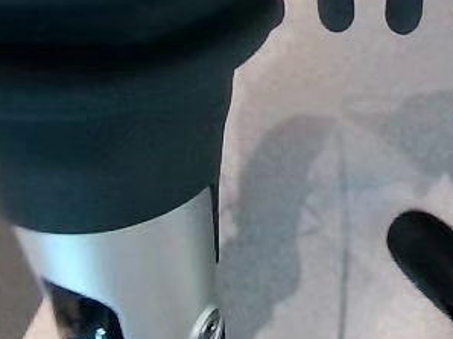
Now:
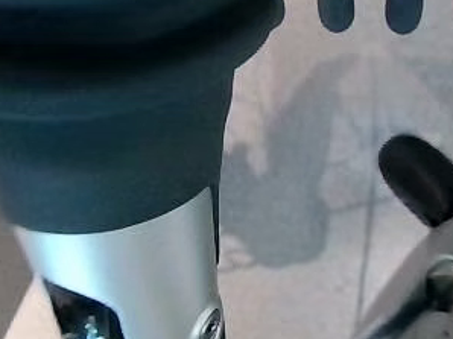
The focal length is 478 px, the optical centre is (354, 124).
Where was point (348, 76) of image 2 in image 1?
[353, 148]
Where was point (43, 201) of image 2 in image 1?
on the gripper
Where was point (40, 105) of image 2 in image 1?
on the gripper
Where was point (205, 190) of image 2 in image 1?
on the gripper
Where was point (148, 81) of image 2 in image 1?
on the gripper
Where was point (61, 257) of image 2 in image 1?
on the gripper
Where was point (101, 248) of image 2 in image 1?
on the gripper
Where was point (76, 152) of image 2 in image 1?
on the gripper
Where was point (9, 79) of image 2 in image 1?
on the gripper
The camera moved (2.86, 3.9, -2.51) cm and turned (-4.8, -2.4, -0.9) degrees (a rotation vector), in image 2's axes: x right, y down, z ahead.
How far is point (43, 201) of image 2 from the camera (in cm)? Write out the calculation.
Same point in image 1: it moves with the camera, so can't triangulate
Estimated depth ≈ 8.5 cm
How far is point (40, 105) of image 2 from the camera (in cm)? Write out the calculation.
Same point in image 1: it moves with the camera, so can't triangulate
Estimated depth ≈ 6.4 cm
